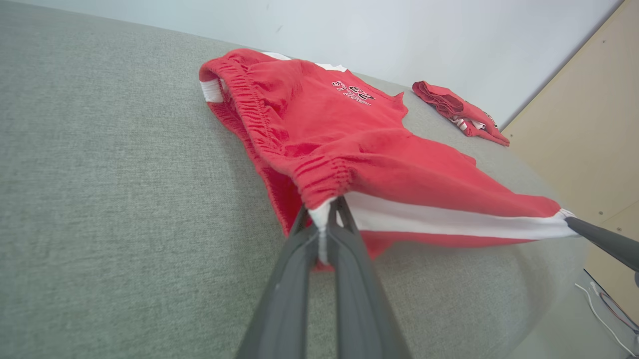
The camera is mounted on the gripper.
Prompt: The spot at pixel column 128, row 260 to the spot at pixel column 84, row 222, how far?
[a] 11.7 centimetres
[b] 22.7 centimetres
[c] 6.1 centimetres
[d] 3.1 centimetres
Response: d

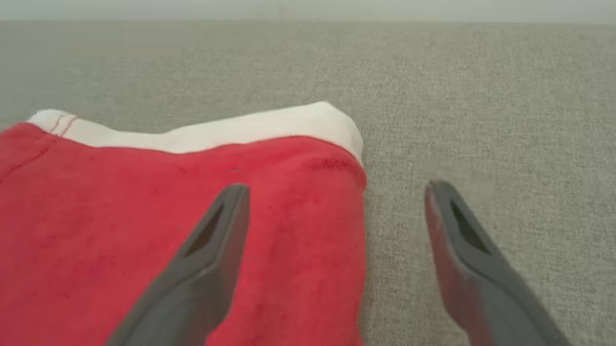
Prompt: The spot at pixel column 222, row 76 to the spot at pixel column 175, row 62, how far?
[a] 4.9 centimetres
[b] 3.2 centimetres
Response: a

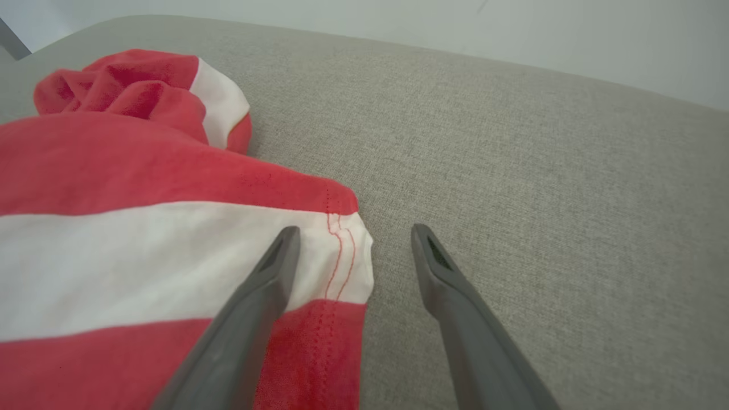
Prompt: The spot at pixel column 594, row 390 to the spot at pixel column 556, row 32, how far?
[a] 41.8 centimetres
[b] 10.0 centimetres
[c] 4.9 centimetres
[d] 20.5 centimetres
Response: a

